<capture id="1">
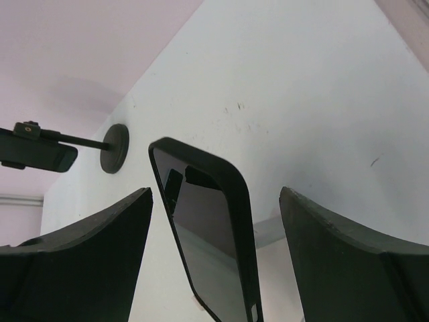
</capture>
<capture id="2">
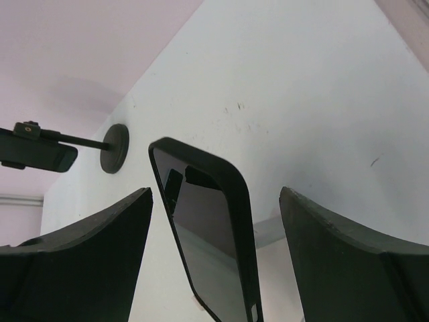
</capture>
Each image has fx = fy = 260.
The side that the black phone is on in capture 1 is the left.
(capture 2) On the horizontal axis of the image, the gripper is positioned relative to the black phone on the right.
